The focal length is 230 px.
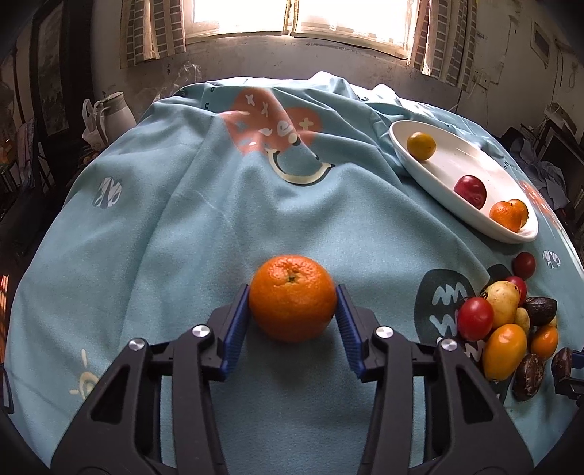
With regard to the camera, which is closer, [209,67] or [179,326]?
[179,326]

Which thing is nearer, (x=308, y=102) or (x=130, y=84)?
(x=308, y=102)

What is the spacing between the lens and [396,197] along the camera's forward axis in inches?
6.82

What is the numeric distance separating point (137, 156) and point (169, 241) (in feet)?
0.38

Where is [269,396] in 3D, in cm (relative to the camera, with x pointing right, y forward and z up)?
(-1.1, 9.1, -8.3)

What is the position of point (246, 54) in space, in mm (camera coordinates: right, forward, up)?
(-201, 752, 785)

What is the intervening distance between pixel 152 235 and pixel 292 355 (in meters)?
0.12

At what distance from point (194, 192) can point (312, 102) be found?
0.21m

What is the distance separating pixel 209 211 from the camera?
0.16 m

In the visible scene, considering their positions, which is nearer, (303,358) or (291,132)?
(303,358)

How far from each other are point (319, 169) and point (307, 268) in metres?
0.14

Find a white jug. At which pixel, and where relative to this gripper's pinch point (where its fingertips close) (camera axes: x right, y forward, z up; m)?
(116, 113), offset (-0.613, 0.389, 0.449)

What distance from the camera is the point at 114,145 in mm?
213

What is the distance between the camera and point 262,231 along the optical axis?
14.9 centimetres

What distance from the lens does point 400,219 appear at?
168 mm

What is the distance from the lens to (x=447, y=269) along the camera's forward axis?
14.3cm

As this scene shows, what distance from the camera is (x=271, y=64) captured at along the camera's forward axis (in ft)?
2.61

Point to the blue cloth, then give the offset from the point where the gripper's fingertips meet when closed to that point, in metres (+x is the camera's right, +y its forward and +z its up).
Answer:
(182,226), offset (-0.079, 0.018, 0.039)

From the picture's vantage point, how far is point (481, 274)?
0.13 m

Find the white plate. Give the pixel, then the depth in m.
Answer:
(452,160), 0.277 m
